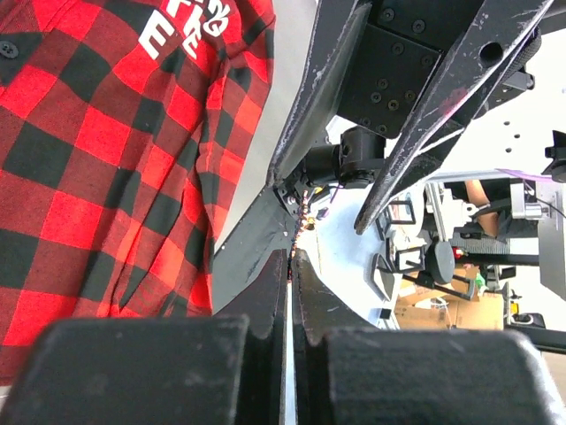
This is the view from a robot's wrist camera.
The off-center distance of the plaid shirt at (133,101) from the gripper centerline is 0.15 meters left.
